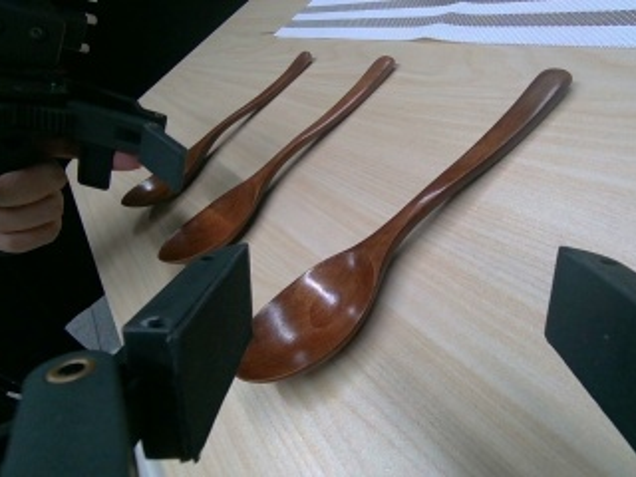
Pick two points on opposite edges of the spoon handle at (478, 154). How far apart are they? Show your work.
True size ≈ 11.4 cm
Edge pixels: (374, 254), (568, 71)
Size in pixels = √((568 − 374)² + (254 − 71)²) = 267 px
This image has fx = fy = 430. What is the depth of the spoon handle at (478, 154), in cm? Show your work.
Depth = focal length × true size / size in pixels = 430 × 11.4 / 267 = 18.4 cm
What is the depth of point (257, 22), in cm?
50.9
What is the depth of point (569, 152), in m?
0.166
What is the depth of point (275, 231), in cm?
23.0
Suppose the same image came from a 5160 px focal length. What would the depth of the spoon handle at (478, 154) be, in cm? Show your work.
Depth = focal length × true size / size in pixels = 5160 × 11.4 / 267 = 220.3 cm
